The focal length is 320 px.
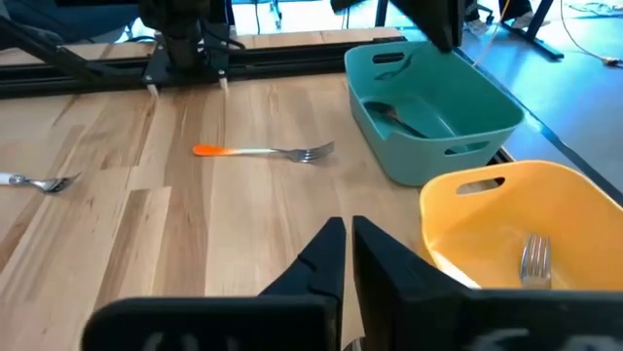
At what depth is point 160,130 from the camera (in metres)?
0.42

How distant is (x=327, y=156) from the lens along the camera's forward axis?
0.38 metres

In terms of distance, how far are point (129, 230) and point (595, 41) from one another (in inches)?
143.55

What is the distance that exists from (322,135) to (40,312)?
325 mm

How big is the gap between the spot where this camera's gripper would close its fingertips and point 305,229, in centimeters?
20.5

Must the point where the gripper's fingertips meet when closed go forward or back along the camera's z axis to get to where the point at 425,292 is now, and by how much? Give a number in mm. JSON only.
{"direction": "back", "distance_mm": 51}

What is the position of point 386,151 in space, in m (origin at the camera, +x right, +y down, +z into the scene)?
(0.073, -0.026, 0.330)

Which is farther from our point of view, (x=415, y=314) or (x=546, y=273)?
(x=546, y=273)

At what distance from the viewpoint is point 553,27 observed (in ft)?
9.36

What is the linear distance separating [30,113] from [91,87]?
83 mm

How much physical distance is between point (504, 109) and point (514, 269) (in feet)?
0.55

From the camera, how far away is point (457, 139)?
28.9 centimetres

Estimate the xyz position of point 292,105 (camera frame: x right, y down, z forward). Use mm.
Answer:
(-36, -103, 461)

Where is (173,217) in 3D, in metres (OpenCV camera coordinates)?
(-0.145, 0.042, 0.317)

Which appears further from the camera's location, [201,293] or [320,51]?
[320,51]

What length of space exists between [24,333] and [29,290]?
0.127 ft

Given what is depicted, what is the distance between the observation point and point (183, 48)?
46.0cm

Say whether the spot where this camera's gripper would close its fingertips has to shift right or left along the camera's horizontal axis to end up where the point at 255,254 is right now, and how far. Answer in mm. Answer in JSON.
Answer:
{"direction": "left", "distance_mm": 67}

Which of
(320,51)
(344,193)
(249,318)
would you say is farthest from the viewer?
(320,51)

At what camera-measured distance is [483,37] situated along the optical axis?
2.73 meters

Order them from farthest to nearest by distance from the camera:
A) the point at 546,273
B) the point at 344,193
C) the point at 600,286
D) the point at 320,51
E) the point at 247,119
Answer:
the point at 320,51 > the point at 247,119 > the point at 344,193 > the point at 546,273 > the point at 600,286

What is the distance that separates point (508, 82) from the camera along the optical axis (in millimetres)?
2196

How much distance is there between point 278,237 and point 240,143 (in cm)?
15.2

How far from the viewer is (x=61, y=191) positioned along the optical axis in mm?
339

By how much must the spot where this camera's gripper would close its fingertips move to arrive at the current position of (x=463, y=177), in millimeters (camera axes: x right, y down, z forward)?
(109, -17, 147)

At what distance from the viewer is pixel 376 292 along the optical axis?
7.3cm
